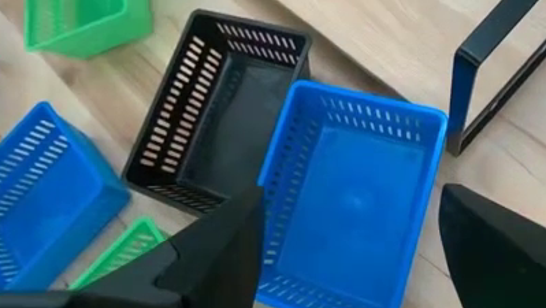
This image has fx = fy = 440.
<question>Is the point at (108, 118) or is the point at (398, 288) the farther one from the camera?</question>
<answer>point at (108, 118)</answer>
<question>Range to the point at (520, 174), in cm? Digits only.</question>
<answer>30.8</answer>
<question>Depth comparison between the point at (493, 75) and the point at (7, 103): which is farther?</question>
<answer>point at (7, 103)</answer>
